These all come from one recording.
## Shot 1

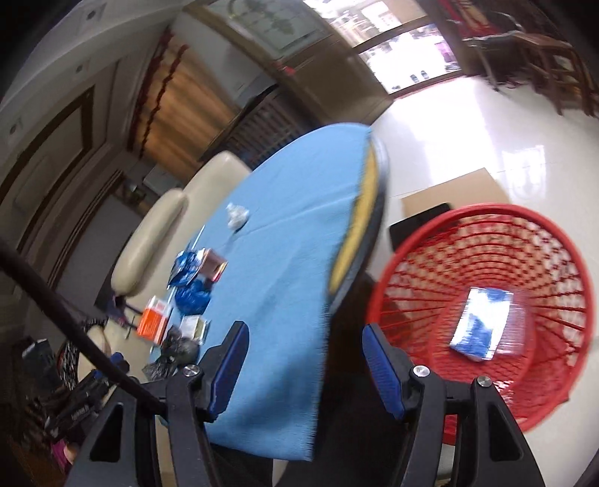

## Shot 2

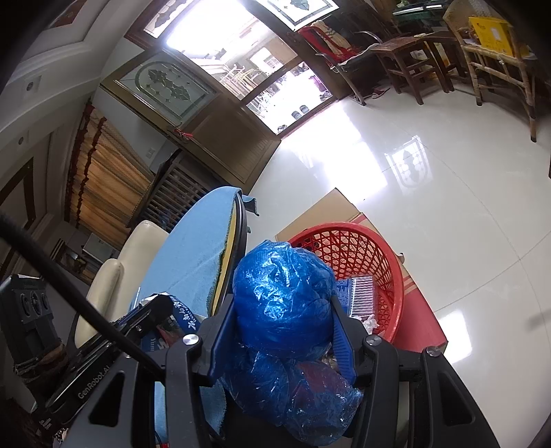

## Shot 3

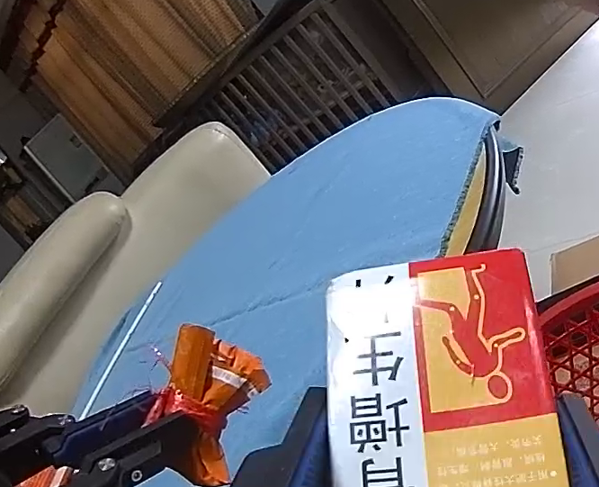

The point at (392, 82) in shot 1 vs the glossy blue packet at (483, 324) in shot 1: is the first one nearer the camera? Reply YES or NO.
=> NO
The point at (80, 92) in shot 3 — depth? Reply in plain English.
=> The distance from the camera to the point at (80, 92) in shot 3 is 426.5 cm.
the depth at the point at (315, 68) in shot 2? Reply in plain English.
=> The depth of the point at (315, 68) in shot 2 is 179.6 cm.
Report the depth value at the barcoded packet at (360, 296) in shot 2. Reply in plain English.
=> The estimated depth of the barcoded packet at (360, 296) in shot 2 from the camera is 30.7 cm.
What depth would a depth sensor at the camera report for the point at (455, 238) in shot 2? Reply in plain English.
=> The distance between the camera and the point at (455, 238) in shot 2 comes out to 59.8 cm.
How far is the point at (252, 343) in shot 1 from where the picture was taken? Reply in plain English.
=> The image puts the point at (252, 343) in shot 1 at a depth of 25.8 cm.
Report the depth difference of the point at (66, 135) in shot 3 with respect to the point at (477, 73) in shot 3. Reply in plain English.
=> The depth of the point at (66, 135) in shot 3 exceeds that of the point at (477, 73) in shot 3 by 250.5 cm.
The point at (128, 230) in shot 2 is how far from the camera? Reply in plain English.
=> Measured from the camera, the point at (128, 230) in shot 2 is 340.8 cm away.
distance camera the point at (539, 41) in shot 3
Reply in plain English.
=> As far as I can tell, the point at (539, 41) in shot 3 is 215.7 cm from the camera.
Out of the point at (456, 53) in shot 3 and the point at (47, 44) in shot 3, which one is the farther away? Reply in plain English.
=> Looking at the point at (456, 53) in shot 3 and the point at (47, 44) in shot 3, the one further back is the point at (47, 44) in shot 3.
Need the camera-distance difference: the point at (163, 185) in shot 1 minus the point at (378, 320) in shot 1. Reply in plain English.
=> Subtracting the depth of the point at (378, 320) in shot 1 from that of the point at (163, 185) in shot 1 gives 358.3 cm.
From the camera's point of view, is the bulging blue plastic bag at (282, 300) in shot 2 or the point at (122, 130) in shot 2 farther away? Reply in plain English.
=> Of the two, the point at (122, 130) in shot 2 and the bulging blue plastic bag at (282, 300) in shot 2, the farther is the point at (122, 130) in shot 2.
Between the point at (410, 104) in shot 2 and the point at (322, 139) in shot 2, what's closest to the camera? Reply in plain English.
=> Between the point at (410, 104) in shot 2 and the point at (322, 139) in shot 2, the one that comes first in depth is the point at (410, 104) in shot 2.
